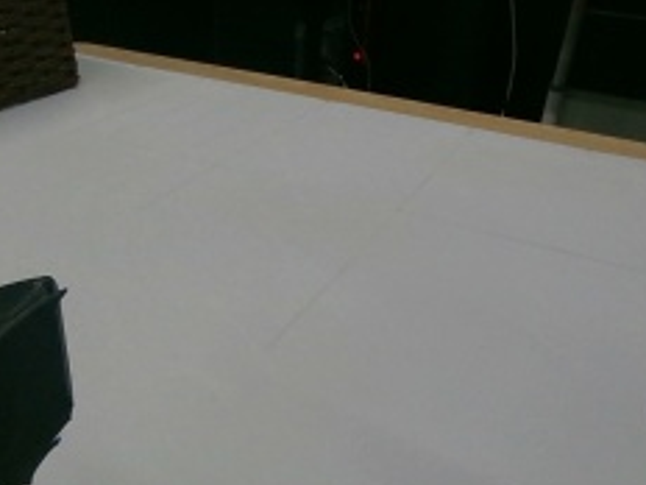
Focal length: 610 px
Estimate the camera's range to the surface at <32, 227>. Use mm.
about 304 millimetres
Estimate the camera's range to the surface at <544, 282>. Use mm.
about 269 millimetres
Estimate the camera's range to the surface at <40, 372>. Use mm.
about 79 millimetres
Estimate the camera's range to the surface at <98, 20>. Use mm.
about 1490 millimetres
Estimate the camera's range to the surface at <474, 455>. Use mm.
about 181 millimetres
